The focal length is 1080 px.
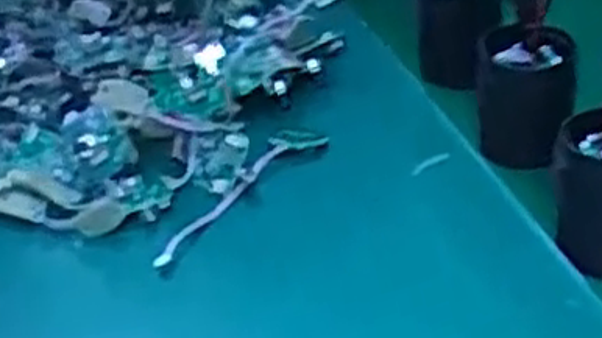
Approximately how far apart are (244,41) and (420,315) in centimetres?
22.7

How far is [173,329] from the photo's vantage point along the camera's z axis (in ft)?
1.64

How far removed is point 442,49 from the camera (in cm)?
69.7

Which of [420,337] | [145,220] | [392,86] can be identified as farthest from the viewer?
[392,86]

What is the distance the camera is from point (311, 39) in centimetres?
68.2

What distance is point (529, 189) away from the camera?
2.013 ft

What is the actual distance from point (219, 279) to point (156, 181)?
0.08m

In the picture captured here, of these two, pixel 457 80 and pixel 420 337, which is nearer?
pixel 420 337

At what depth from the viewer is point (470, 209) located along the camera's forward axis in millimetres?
571

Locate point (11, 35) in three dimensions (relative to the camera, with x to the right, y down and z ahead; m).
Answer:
(-0.186, -0.087, 0.703)

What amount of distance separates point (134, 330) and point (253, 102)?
184 mm

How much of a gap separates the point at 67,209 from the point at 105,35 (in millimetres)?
129

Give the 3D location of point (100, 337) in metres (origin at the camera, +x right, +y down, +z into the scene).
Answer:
(-0.092, 0.077, 0.502)

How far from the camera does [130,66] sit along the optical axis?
23.98 inches

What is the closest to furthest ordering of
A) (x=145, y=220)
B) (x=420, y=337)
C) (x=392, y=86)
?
(x=420, y=337), (x=145, y=220), (x=392, y=86)

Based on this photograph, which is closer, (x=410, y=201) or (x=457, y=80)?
(x=410, y=201)

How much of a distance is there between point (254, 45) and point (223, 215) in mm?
132

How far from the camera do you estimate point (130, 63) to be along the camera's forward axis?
24.24 inches

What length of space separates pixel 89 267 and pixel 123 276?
0.071ft

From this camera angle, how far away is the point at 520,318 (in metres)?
0.51

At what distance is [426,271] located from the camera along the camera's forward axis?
537 mm

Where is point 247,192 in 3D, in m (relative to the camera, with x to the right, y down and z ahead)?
(-0.029, 0.013, 0.589)
